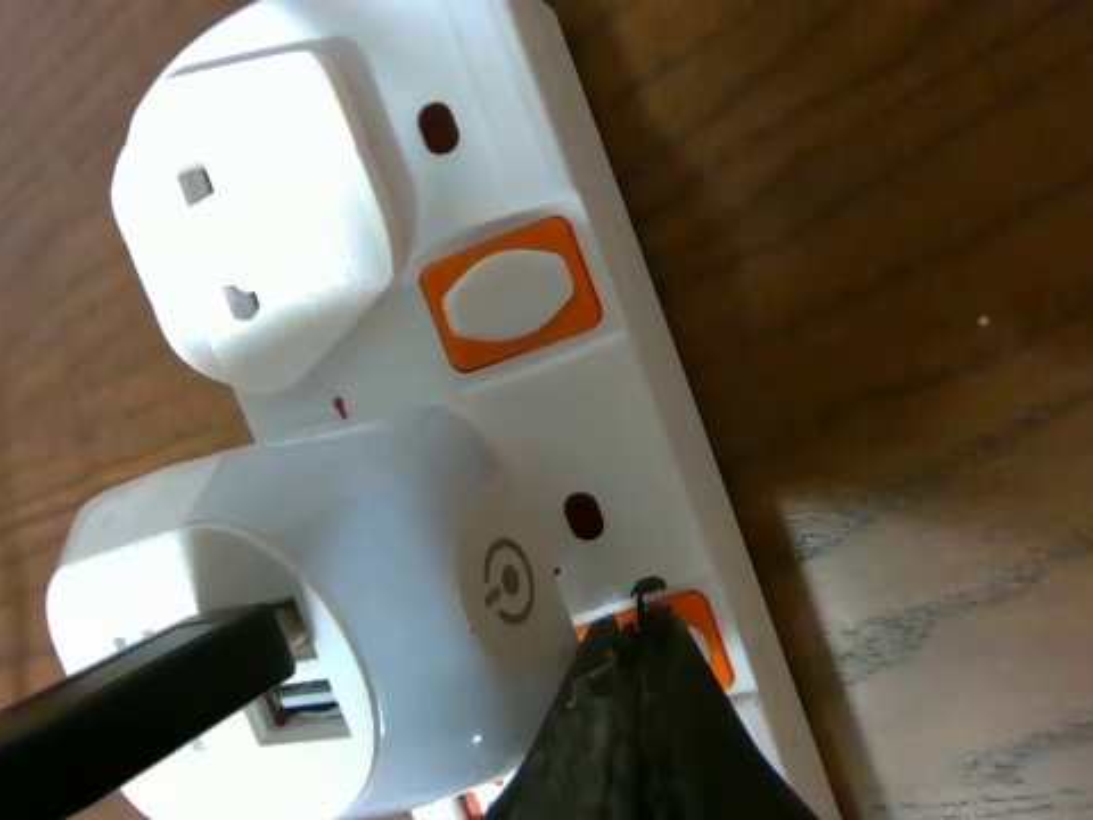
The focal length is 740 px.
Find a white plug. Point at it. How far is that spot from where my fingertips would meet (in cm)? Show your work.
Where the fingertips would meet: at (604, 677), depth ≈ 9.5 cm
White plug: at (251, 206), depth ≈ 10.3 cm
Forward = object depth − fingertip depth = 10.3 − 9.5 = 0.8 cm
Right of the fingertips ≈ -4.9 cm
Down from the fingertips ≈ -6.3 cm
Straight-line distance = √(forward² + right² + down²) = √(0.8² + (-4.9)² + (-6.3)²) = 8.0 cm
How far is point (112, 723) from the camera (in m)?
0.061
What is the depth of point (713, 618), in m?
0.104
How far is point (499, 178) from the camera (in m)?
0.097
